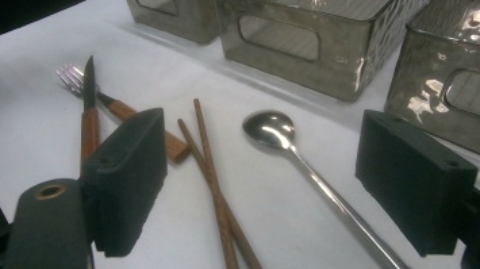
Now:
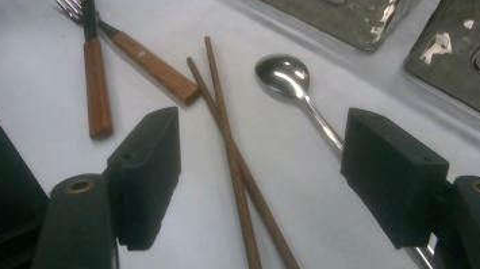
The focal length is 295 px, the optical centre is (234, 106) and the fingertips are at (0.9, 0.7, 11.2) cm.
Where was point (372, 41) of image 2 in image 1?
[351, 91]
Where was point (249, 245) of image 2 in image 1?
out of view
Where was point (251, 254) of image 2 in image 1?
out of view
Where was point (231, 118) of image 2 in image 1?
[219, 173]
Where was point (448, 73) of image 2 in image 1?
[427, 114]
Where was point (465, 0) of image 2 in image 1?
[421, 45]
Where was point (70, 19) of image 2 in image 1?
[73, 93]
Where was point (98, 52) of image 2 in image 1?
[94, 120]
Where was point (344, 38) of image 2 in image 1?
[325, 91]
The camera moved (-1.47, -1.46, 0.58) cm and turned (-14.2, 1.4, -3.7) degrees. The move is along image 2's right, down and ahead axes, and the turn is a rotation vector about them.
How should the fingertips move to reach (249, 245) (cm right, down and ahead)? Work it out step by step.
Same point in image 1: out of view, so can't triangulate
Depth by eye ≈ 16.3 cm
Right of the camera = (x − centre x) × depth ÷ focal length = (249 − 234) × 16.3 ÷ 295 = 0.8 cm
Down from the camera = (y − centre y) × depth ÷ focal length = (245 − 106) × 16.3 ÷ 295 = 7.7 cm
Offset = (right, down, depth) − fingertips = (0.8, 7.7, 16.3) − (0.9, 0.7, 11.2) = (-0.1, 7.0, 5.1) cm
If I closed now, would that point be between the fingertips? no
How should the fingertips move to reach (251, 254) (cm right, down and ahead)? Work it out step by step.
Same point in image 1: out of view, so can't triangulate
Depth by eye ≈ 16.1 cm
Right of the camera = (x − centre x) × depth ÷ focal length = (251 − 234) × 16.1 ÷ 295 = 0.9 cm
Down from the camera = (y − centre y) × depth ÷ focal length = (254 − 106) × 16.1 ÷ 295 = 8.1 cm
Offset = (right, down, depth) − fingertips = (0.9, 8.1, 16.1) − (0.9, 0.7, 11.2) = (0.0, 7.4, 4.9) cm
If I closed now, would that point be between the fingertips? no
